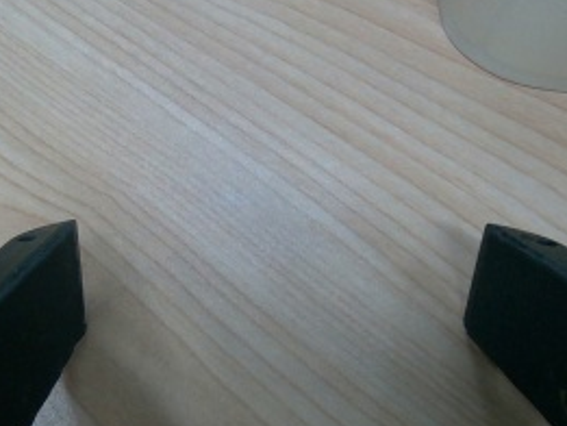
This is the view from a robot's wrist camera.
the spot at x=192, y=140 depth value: 120mm.
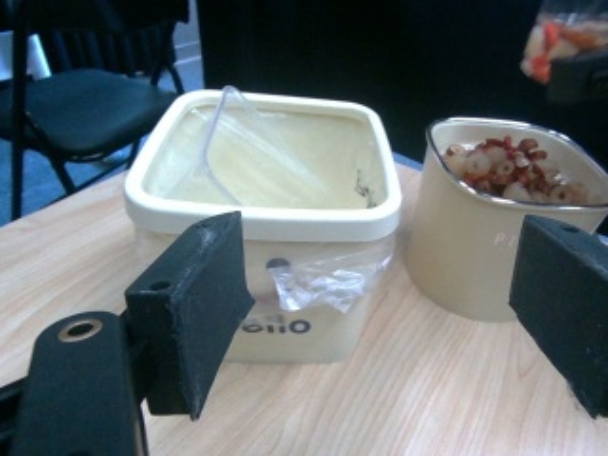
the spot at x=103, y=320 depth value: 71mm.
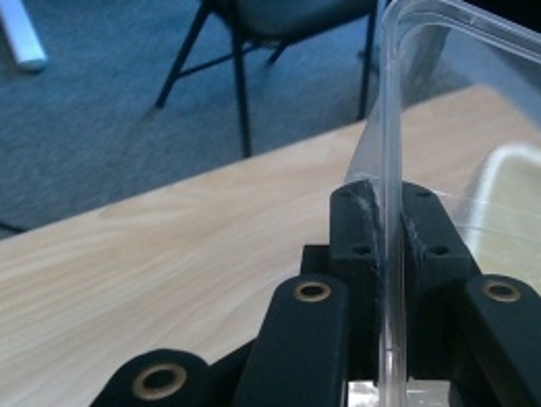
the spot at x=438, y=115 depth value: 502mm.
